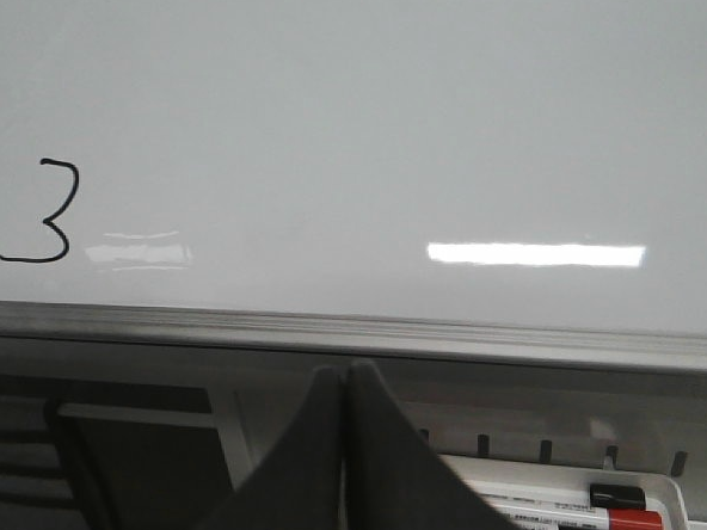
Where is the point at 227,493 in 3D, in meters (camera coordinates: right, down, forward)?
(-0.102, 0.185, 0.481)

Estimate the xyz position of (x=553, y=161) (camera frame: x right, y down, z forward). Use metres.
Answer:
(0.101, -0.052, 0.296)

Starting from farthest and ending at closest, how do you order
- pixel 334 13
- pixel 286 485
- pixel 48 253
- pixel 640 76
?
pixel 48 253 > pixel 334 13 > pixel 640 76 > pixel 286 485

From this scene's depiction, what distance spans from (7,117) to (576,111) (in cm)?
34.0

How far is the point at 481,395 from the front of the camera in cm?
35.9

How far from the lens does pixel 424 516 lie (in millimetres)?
67

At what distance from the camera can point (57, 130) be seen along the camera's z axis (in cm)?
36.1

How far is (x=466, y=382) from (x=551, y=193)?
0.359ft

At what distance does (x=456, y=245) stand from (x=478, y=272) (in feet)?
0.06

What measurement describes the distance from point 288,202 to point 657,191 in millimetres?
188

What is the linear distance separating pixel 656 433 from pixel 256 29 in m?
0.34

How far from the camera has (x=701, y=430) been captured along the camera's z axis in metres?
0.35

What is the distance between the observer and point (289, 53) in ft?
1.07

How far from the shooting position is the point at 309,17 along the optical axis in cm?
32.1

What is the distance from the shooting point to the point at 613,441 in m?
0.37

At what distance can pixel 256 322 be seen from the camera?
0.33m

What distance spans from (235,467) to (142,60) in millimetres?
295

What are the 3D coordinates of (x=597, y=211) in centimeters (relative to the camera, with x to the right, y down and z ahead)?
(12.1, -2.6, 29.2)

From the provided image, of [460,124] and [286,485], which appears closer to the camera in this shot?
[286,485]

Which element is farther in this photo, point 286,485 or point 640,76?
point 640,76

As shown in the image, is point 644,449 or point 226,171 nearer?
point 226,171

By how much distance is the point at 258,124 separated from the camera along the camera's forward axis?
0.33 meters

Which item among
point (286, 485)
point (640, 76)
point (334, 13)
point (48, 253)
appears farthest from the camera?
point (48, 253)
